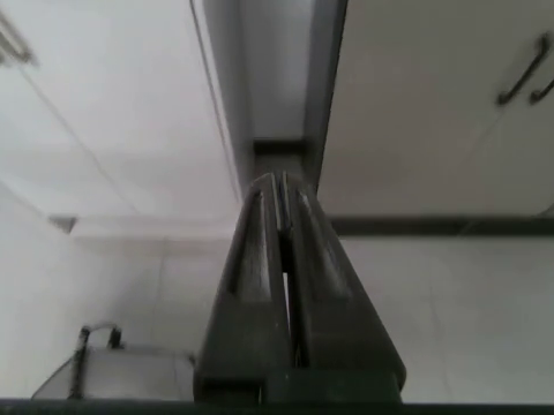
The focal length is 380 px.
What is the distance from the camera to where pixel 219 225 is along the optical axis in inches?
46.63

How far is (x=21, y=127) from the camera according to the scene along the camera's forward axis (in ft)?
2.51

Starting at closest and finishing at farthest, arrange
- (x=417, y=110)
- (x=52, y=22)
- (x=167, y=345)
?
(x=52, y=22), (x=417, y=110), (x=167, y=345)

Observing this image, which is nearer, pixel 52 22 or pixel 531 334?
pixel 52 22

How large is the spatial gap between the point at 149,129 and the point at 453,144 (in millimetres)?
652

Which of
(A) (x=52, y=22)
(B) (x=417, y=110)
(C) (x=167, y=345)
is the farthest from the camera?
(C) (x=167, y=345)

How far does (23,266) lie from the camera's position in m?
1.11

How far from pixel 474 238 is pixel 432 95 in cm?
66.0

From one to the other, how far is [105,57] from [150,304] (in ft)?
2.40

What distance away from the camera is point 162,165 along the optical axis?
906 millimetres

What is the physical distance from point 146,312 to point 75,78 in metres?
0.69

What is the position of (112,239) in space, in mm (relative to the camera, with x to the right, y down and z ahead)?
(-508, 98, 1149)

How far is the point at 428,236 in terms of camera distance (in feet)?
3.90

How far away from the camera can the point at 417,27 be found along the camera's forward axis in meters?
0.56

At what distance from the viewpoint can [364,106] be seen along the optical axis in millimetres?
718

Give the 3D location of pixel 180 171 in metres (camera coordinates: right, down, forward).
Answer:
(-0.240, -0.091, 0.939)

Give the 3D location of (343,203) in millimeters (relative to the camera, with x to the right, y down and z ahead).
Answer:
(194, -12, 1135)

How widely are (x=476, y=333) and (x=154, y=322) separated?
0.91m

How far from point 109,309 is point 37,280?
244 millimetres

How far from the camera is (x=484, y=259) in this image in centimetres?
116.8

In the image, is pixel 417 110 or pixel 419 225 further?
pixel 419 225

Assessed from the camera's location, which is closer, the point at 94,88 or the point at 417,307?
the point at 94,88

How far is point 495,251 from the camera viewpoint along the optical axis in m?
1.18
